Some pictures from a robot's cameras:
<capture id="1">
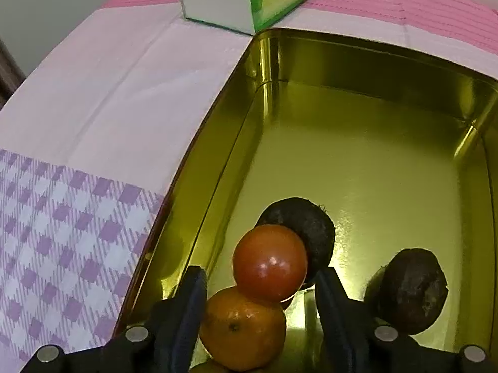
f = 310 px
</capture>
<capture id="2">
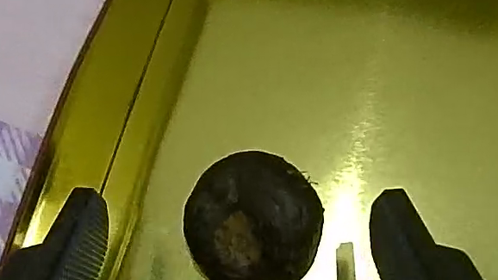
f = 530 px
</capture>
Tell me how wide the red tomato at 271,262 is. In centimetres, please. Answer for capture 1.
2.9

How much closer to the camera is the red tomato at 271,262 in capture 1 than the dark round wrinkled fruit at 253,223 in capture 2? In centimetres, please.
2.3

